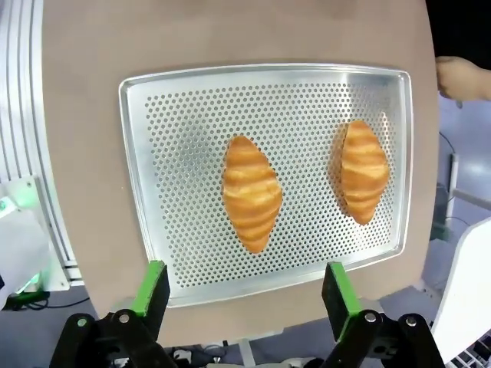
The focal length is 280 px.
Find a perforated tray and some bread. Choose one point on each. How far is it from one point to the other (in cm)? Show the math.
Perforated tray: pixel (184, 99), depth: about 31.0 cm
Bread: pixel (252, 193), depth: about 30.6 cm
Difference across the image: about 13.6 cm
Depth difference = 31.0 - 30.6 = 0.4 cm
Distance = sqrt(difference across the image^2 + depth difference^2) = sqrt(13.6^2 + 0.4^2) = 13.6 cm
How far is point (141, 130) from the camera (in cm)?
31.0
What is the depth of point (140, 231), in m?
0.34
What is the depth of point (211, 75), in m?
0.31
